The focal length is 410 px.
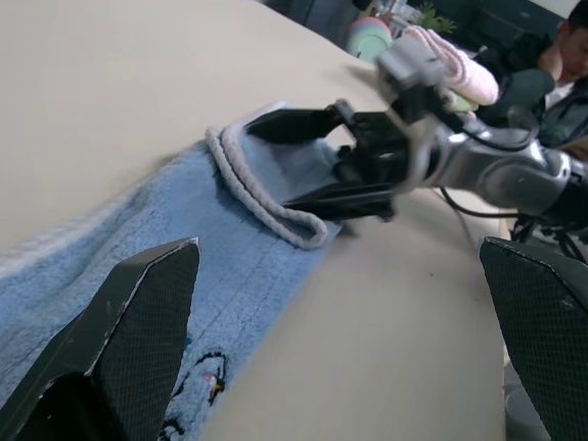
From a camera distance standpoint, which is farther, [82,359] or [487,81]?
[487,81]

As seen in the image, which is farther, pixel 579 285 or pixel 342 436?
pixel 342 436

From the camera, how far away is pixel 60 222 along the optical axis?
0.192 m

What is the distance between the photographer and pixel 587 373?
0.064 meters

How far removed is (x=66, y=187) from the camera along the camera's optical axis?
0.212 metres

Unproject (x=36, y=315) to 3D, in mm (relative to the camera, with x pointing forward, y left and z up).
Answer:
(142, 91, -34)

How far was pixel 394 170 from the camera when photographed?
291 mm

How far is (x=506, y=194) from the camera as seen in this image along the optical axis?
328 millimetres

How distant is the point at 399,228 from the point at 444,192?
122 mm

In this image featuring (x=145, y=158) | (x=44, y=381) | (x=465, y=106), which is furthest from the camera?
(x=465, y=106)

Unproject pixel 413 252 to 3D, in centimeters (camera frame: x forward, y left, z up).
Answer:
(30.7, -9.1, -2.4)

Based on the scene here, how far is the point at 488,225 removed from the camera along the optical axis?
40.6cm

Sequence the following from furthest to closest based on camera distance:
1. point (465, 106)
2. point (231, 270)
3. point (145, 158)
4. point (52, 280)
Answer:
point (465, 106), point (145, 158), point (231, 270), point (52, 280)

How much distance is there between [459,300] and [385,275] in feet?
0.200

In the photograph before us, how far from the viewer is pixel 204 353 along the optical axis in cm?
16.1

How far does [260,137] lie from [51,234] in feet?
0.520

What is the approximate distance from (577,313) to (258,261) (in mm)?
159

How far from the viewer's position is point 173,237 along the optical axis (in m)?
0.197

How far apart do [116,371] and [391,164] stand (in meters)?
0.253

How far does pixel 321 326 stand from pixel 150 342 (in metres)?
0.144

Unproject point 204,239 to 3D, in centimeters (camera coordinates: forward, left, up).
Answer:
(20.6, 4.6, -1.0)

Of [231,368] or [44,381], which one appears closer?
[44,381]

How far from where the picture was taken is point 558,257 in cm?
7.8
